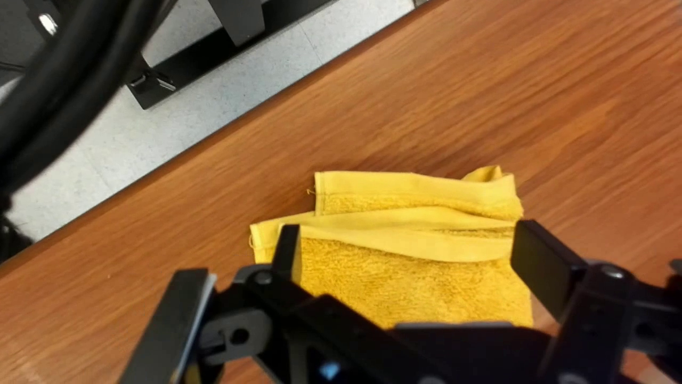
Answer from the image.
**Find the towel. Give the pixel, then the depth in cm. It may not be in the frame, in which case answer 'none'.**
(x=415, y=283), 26.2 centimetres

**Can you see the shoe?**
No

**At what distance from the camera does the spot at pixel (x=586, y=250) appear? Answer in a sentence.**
It's roughly 28.0 centimetres from the lens.

